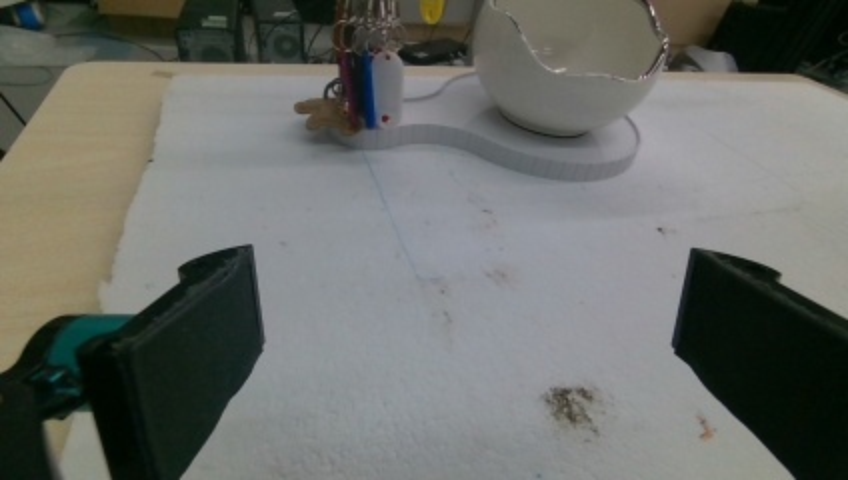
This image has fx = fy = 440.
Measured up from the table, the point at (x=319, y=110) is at 2.0 cm.
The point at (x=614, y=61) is 6.1 cm above the table.
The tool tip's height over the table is 7.9 cm.
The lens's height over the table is 15.8 cm.
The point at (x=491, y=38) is 7.3 cm above the table.
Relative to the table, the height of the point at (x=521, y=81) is 5.6 cm.
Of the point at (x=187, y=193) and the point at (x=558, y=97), the point at (x=558, y=97) is higher.
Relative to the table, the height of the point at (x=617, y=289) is 0.0 cm.
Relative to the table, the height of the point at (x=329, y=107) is 2.2 cm.
